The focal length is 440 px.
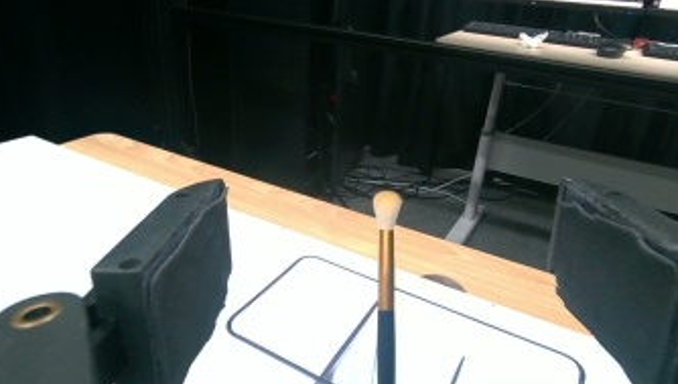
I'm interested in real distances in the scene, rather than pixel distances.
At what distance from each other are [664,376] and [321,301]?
0.16 metres

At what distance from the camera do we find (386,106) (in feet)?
7.05

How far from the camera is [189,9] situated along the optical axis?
4.287ft

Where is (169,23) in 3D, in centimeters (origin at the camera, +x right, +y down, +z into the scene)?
(-52.3, -52.2, 135.5)

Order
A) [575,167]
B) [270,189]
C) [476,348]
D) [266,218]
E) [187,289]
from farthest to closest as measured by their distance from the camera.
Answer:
[575,167]
[270,189]
[266,218]
[476,348]
[187,289]

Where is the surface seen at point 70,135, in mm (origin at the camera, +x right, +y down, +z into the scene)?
(-796, -169, 1316)

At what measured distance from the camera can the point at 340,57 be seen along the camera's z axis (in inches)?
59.04

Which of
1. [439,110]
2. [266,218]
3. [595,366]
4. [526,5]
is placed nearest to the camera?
[595,366]

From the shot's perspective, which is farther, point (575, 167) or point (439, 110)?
point (439, 110)

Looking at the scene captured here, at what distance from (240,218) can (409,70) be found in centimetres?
174.2

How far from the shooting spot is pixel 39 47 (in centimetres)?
117.2

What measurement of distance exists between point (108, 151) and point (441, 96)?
5.430 ft

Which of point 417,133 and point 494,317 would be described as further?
point 417,133

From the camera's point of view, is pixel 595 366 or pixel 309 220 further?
pixel 309 220

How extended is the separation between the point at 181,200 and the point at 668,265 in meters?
0.08

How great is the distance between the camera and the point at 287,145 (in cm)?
169.9

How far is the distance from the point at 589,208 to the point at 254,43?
161.0cm

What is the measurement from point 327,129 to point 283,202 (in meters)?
1.25

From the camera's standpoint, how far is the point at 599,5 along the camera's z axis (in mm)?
1288

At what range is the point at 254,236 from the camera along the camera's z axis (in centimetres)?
41.8

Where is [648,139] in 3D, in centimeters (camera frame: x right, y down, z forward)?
(114.5, -19.5, 158.5)

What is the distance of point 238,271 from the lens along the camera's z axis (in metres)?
0.37

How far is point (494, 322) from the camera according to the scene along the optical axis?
337 millimetres
